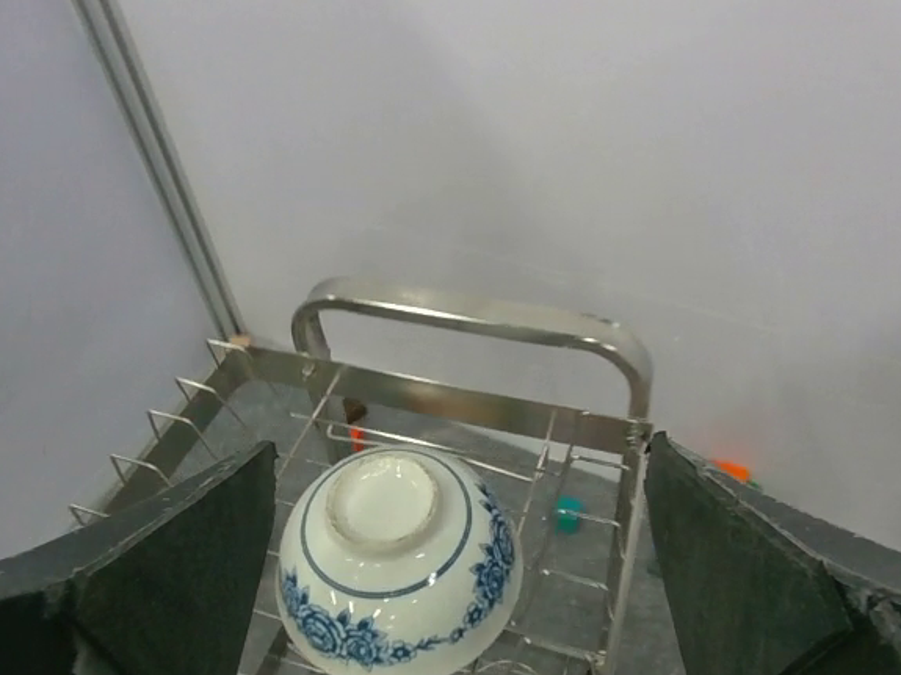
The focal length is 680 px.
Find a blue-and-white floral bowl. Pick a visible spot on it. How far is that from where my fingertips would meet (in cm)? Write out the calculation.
Where the fingertips would meet: pixel (459, 454), depth ≈ 15.0 cm
Blue-and-white floral bowl: pixel (398, 575), depth ≈ 27.4 cm
Forward = object depth - fingertip depth = 27.4 - 15.0 = 12.4 cm
Right of the fingertips ≈ -2.6 cm
Down from the fingertips ≈ 6.3 cm
Distance = √(forward² + right² + down²) = √(12.4² + (-2.6)² + 6.3²) = 14.1 cm
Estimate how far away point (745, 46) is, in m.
0.441
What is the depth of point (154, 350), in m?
0.876
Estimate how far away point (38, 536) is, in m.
0.797
